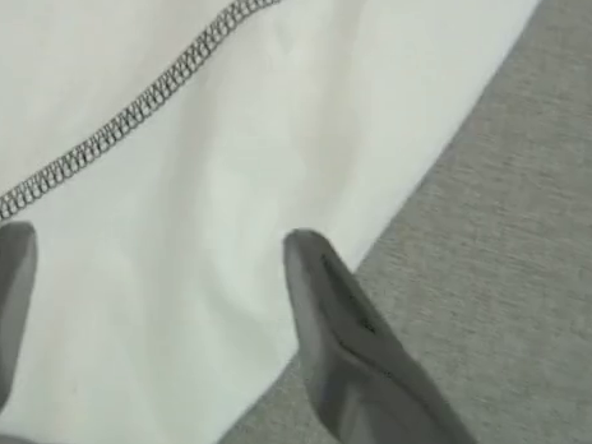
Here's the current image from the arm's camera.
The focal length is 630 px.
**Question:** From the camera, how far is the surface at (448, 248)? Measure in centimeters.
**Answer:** 19.9 cm

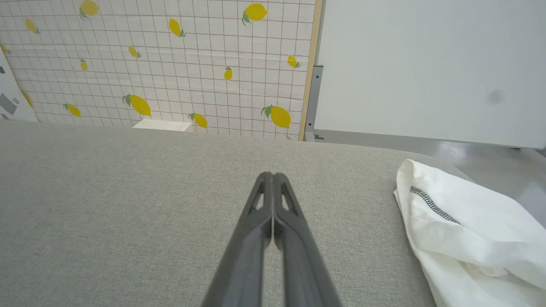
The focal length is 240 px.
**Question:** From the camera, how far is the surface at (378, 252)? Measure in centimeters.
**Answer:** 25.2 cm

